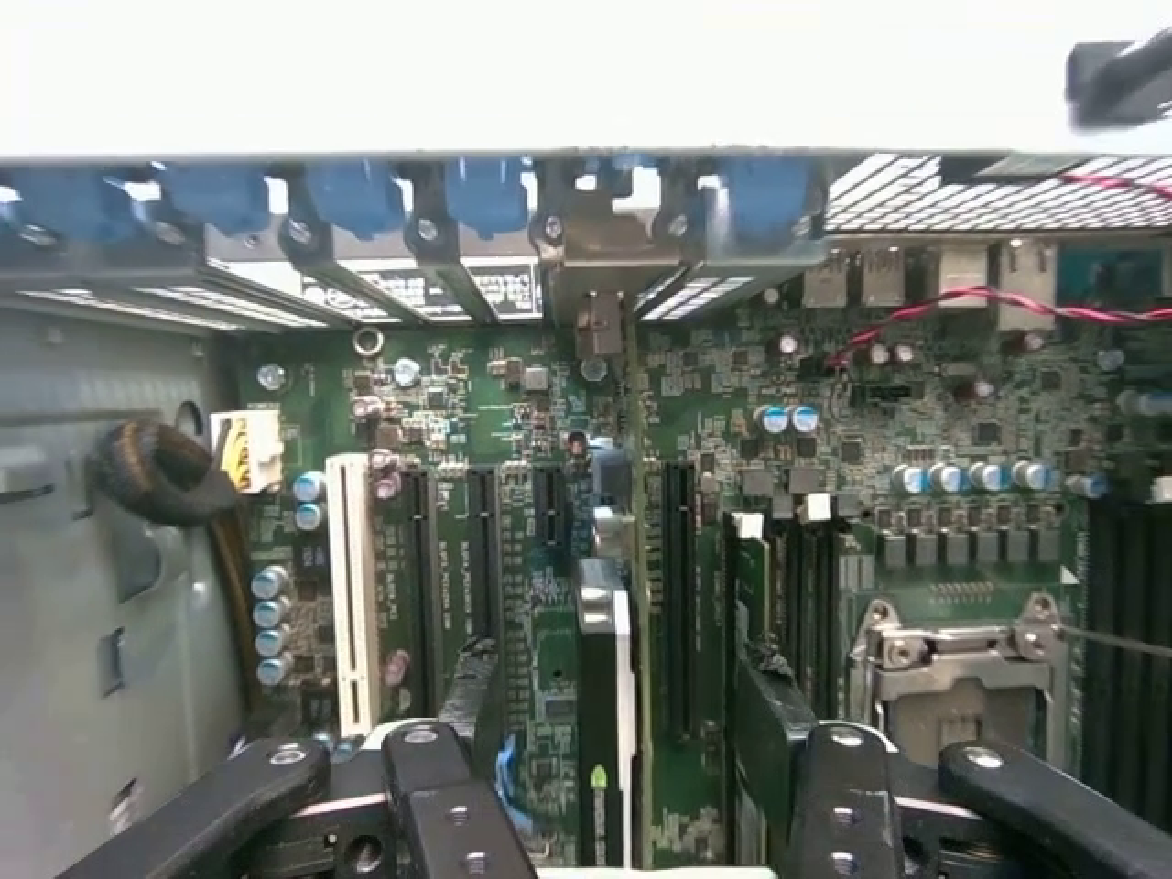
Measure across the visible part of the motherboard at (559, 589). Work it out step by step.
True size ≈ 27.2 cm
Edge pixels: (257, 635), (1086, 511)
Apparent size = √((1086 − 257)² + (635 − 511)²) = 838 px
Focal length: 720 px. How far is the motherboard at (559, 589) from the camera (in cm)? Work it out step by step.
Distance = focal length × true size / apparent size = 720 × 27.2 / 838 = 23.4 cm
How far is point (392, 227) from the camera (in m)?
0.113
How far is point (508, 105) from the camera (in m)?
0.077
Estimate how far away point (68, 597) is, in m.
0.154
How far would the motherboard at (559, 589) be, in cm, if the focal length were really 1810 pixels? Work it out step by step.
Distance = focal length × true size / apparent size = 1810 × 27.2 / 838 = 58.7 cm
